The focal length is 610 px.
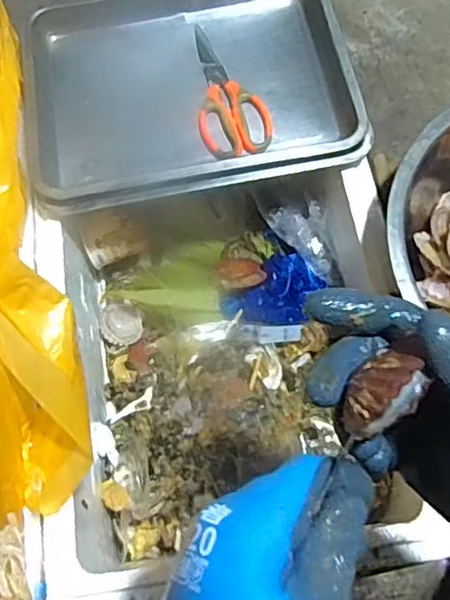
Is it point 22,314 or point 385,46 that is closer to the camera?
point 22,314

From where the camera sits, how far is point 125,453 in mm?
728

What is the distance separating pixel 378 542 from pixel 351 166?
1.308ft

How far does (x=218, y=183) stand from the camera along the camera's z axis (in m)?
0.687

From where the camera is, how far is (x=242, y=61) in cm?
76.4

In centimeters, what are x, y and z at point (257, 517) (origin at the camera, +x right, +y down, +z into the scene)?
(1.5, 10.3, 30.5)

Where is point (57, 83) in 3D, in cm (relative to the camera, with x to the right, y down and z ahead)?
(-21.0, -27.2, 73.7)

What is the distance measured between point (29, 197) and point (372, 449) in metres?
0.508

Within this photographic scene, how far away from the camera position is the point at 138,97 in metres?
0.729

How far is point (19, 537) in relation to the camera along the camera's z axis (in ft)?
1.833

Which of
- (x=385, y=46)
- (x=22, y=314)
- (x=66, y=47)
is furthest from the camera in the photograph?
(x=385, y=46)

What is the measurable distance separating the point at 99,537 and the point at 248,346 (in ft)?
0.875

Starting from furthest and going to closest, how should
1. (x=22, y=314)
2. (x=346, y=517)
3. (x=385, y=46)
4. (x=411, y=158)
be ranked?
(x=385, y=46) > (x=411, y=158) > (x=22, y=314) > (x=346, y=517)

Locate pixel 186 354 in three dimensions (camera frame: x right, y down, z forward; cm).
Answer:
(-5.2, 6.8, 81.2)

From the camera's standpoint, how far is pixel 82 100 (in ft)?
2.394

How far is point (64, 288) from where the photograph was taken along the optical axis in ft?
2.198

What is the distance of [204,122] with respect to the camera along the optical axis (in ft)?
2.349

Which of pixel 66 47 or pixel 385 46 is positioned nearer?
pixel 66 47

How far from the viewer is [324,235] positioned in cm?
78.3

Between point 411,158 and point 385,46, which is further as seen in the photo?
point 385,46

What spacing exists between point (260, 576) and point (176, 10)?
72.3cm

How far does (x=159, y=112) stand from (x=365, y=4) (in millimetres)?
641

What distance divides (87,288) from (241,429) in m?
0.273
